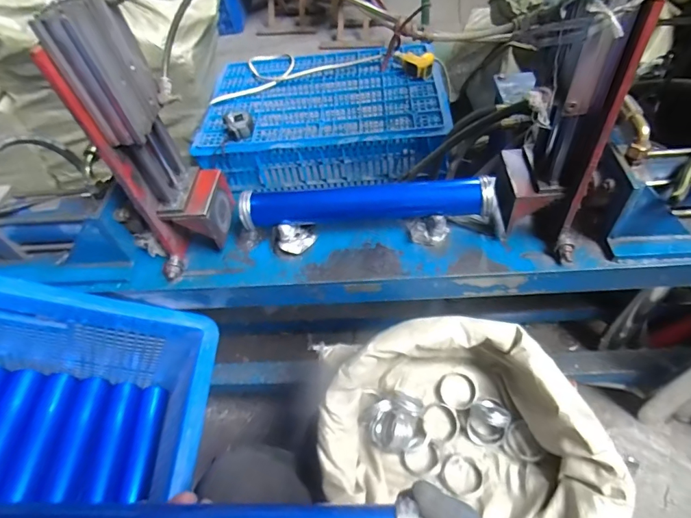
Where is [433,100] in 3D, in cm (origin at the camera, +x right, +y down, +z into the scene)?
(22.3, -40.0, 103.8)

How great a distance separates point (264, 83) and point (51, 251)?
2.539 ft

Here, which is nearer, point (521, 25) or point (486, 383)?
point (521, 25)

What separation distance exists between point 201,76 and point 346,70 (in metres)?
0.394

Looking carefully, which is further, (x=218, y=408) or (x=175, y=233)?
(x=218, y=408)

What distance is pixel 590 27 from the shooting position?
0.362 m

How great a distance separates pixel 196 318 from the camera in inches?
26.66

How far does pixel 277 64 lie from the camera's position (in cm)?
123.6

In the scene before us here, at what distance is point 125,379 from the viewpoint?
81.4 centimetres

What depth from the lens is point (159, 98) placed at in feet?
1.688

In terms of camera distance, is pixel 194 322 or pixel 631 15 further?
pixel 194 322

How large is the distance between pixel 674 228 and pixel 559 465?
35.8 cm

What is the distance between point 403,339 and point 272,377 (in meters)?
0.422

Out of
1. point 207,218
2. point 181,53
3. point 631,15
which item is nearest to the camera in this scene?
point 631,15

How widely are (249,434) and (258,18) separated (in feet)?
7.559

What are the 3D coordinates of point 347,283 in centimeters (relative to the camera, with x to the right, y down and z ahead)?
(0.4, 3.5, 59.8)

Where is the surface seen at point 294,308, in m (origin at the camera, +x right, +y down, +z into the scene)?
(-0.119, 0.118, 0.998)

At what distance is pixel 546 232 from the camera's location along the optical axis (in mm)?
612

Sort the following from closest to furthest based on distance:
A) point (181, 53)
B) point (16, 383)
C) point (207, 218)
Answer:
point (207, 218) < point (16, 383) < point (181, 53)

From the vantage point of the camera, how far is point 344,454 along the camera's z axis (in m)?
0.579

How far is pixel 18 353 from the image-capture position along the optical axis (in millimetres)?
751

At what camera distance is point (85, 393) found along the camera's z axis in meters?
0.791

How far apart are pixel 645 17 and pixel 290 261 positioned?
0.488 meters
